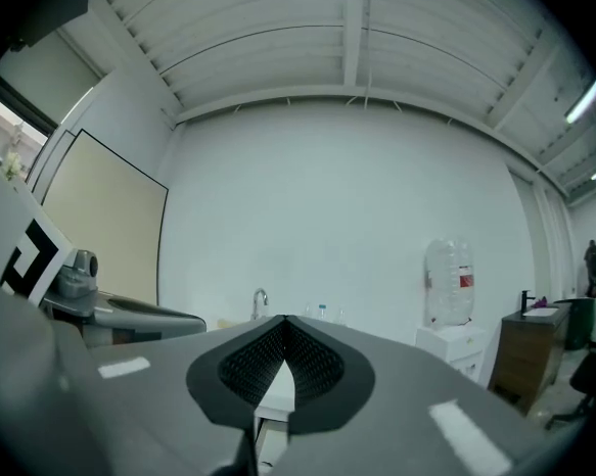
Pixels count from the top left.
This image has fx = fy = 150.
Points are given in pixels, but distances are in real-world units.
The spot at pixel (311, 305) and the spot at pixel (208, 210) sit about 941 mm from each other.
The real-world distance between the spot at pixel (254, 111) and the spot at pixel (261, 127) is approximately 321 mm.
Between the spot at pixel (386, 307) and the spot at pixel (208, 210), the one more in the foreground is the spot at pixel (386, 307).
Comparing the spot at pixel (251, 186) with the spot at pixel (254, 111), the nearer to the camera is the spot at pixel (251, 186).
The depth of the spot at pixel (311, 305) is 780 mm.
